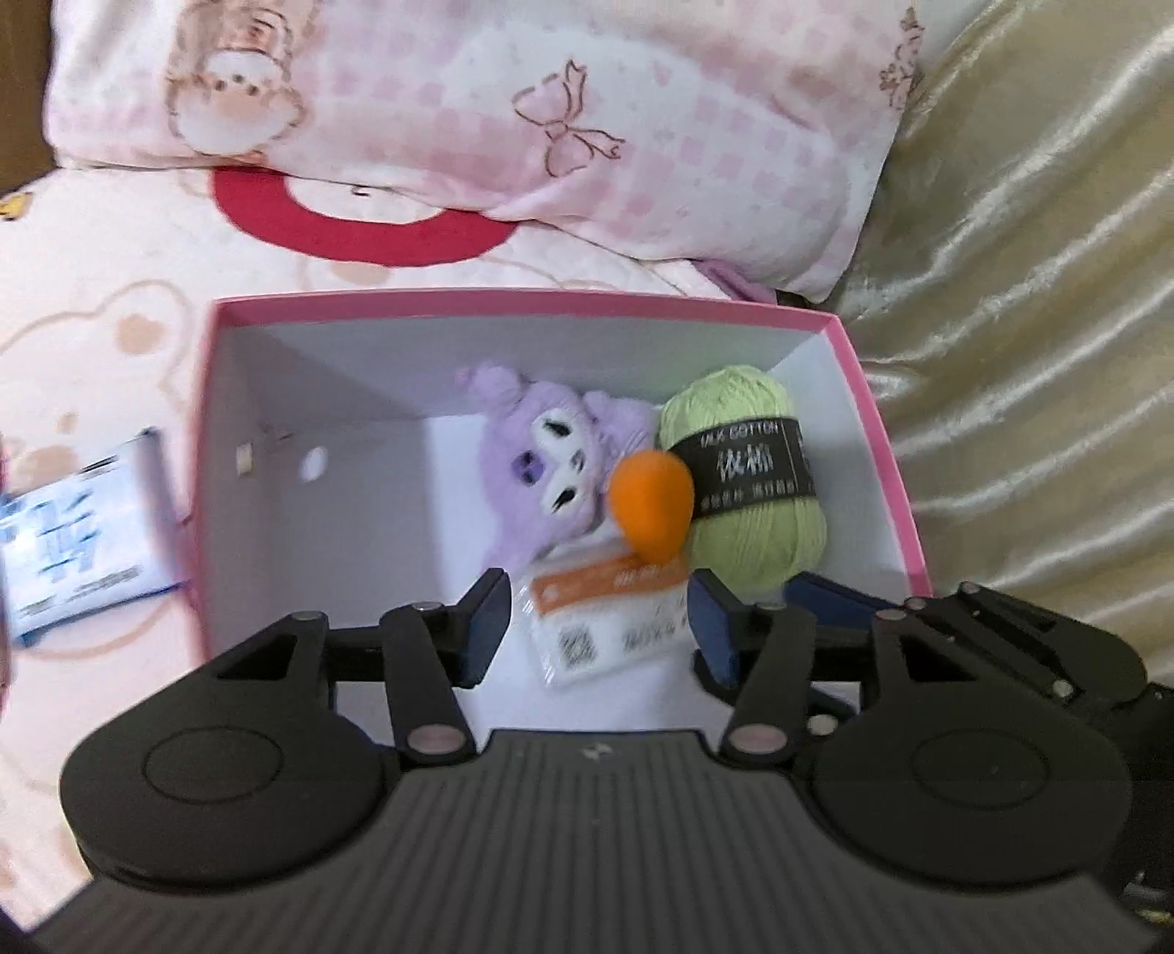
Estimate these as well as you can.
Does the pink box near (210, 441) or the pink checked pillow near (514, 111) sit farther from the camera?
pink checked pillow
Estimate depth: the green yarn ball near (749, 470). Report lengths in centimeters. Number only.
24.9
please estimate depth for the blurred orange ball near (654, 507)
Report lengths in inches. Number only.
9.6
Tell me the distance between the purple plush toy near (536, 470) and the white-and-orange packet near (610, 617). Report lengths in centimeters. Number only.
7.4
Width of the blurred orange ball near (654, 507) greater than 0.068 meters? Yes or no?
No
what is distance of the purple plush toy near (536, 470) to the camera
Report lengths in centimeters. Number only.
24.5
